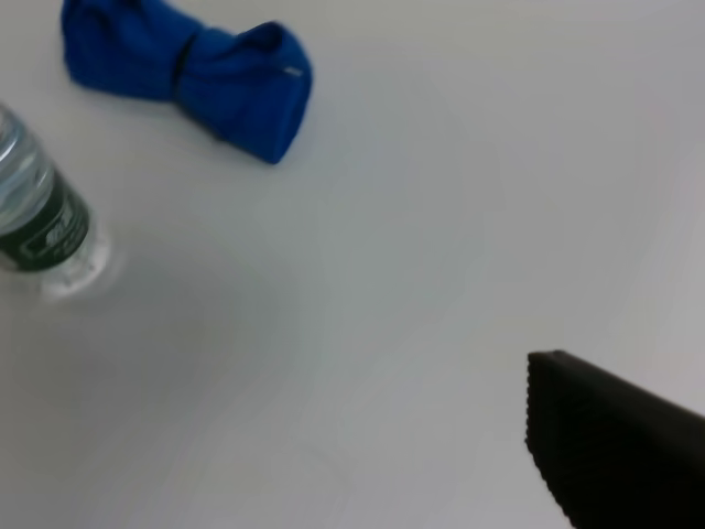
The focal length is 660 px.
At what distance from the camera does pixel [112, 231] appear (cm)?
37.7
At what distance from the camera does pixel [22, 401] appear (cm)?
34.1
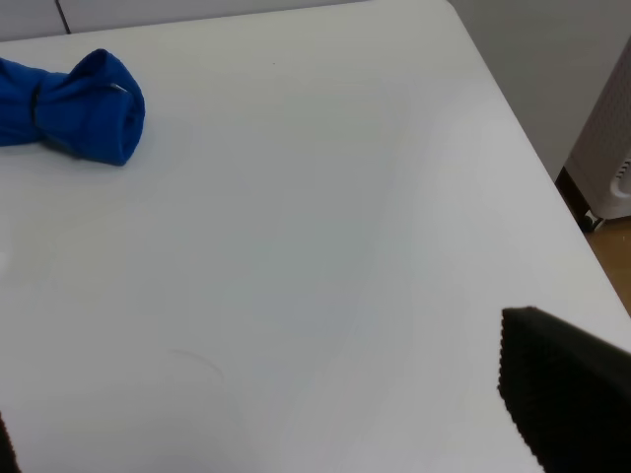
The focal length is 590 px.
At what distance from the camera does pixel [85, 221] appear (cm)?
41.8
At what distance from the camera does pixel [92, 194] appear (cm)?
43.4
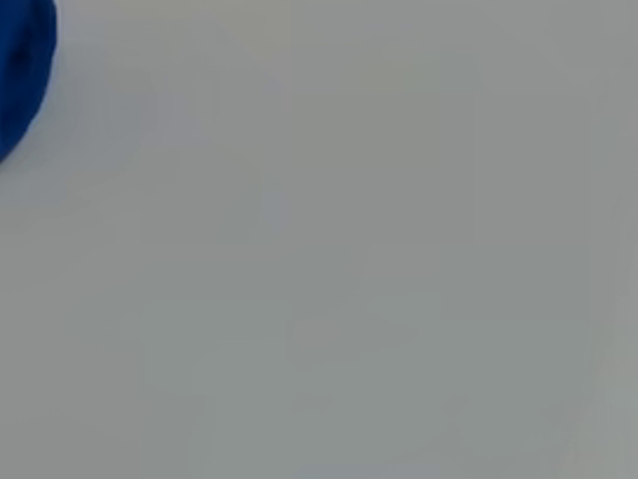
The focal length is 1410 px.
At what distance from the camera does pixel [106, 66] appear (cm)?
49.0
At what distance from the camera does pixel [355, 261] appear (cm)?
42.4
